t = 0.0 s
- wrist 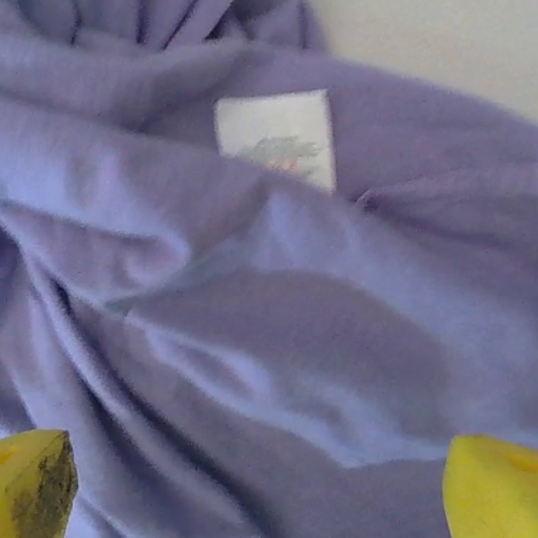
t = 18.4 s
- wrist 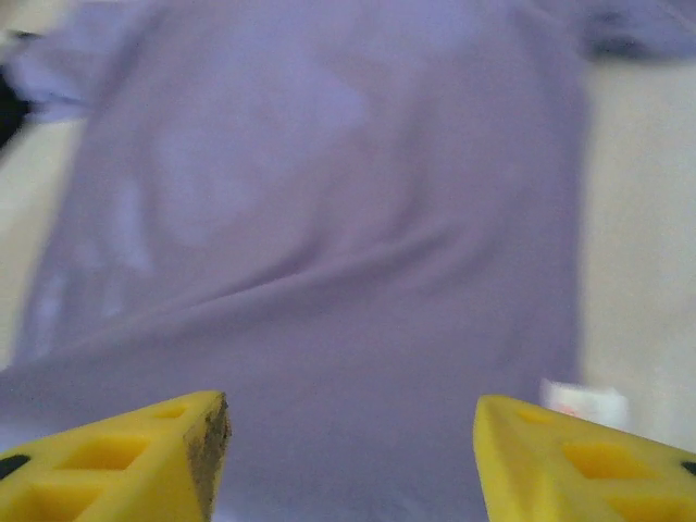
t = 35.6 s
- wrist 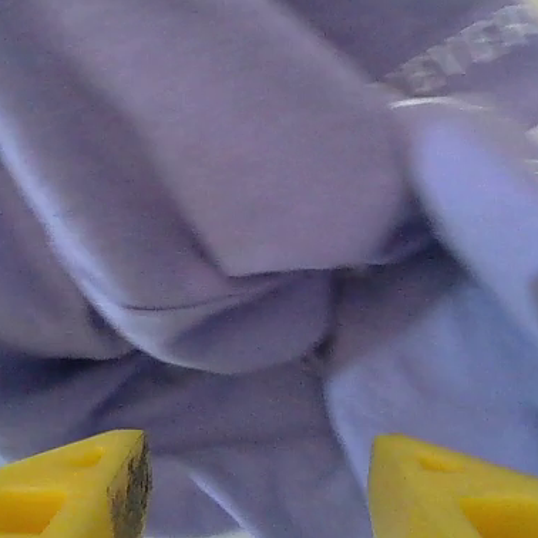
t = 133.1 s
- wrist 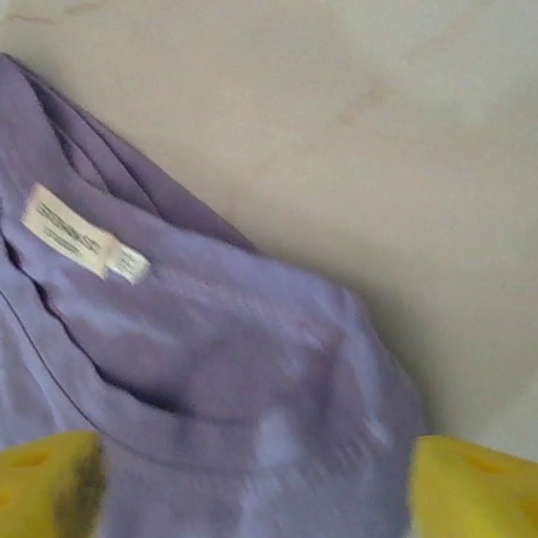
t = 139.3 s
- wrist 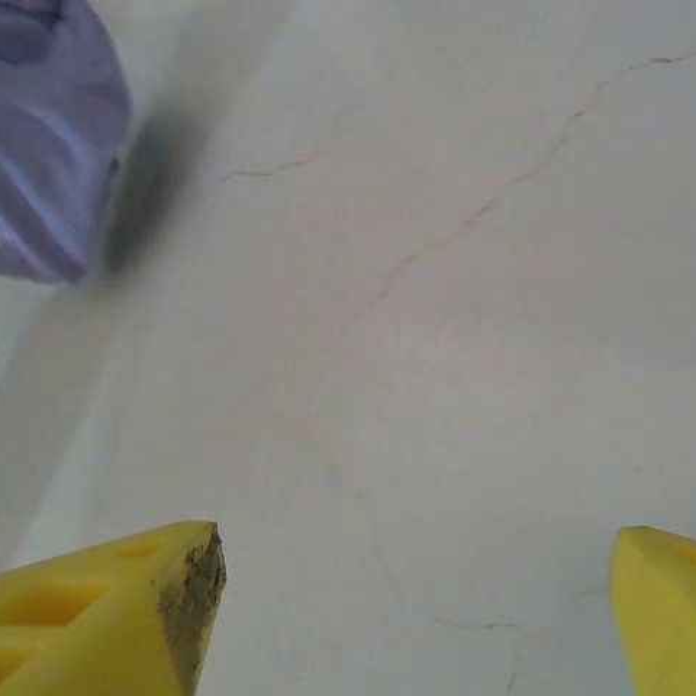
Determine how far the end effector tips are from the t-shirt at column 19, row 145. around 32.7cm
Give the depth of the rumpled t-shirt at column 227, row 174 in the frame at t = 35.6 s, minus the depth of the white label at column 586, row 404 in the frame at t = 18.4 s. -13.5cm
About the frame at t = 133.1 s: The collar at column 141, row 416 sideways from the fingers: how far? 4.0cm to the left
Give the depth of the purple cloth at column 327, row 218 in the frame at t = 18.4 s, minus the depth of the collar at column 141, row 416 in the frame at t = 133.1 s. 15.2cm
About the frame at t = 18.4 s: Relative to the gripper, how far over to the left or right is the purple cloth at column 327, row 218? 1.8cm to the left
